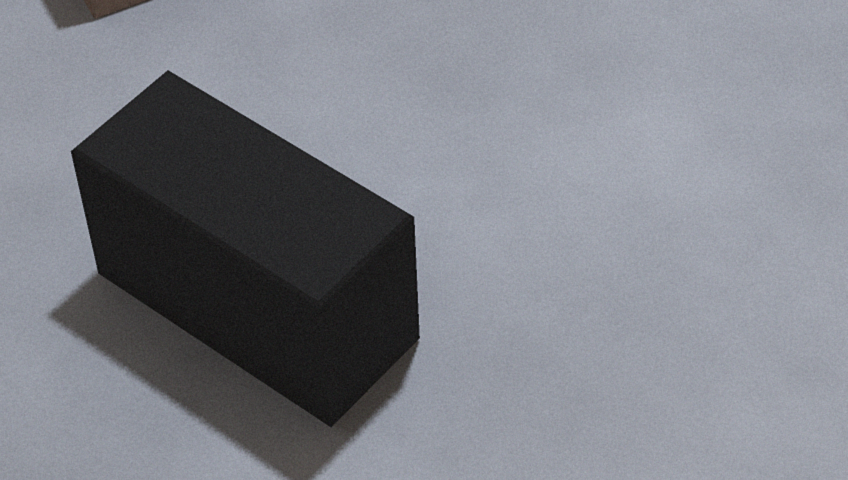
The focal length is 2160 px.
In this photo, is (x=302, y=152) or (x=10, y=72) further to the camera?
(x=10, y=72)

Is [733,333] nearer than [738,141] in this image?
Yes

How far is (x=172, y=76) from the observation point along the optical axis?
0.436m

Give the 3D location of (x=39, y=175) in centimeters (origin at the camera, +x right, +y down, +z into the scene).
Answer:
(-8.4, -1.4, 47.3)

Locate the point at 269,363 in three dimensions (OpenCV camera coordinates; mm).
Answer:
(-31, 24, 427)

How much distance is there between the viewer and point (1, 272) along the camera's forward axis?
45.6cm

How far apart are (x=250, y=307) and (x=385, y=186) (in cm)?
6.3

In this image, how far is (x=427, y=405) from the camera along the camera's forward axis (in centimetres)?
43.1

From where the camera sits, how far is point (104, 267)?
17.70 inches

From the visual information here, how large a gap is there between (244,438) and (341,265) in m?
0.047

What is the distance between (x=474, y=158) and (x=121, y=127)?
0.278 ft

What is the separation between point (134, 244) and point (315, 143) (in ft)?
0.198

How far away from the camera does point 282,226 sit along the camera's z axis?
40.9cm

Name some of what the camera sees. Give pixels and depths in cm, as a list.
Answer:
- box [251, 245]: 40.7 cm

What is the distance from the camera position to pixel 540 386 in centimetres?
43.3

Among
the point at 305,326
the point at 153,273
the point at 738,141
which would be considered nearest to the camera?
the point at 305,326

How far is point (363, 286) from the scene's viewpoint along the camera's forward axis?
0.408 m

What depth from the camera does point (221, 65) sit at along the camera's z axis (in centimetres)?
49.3
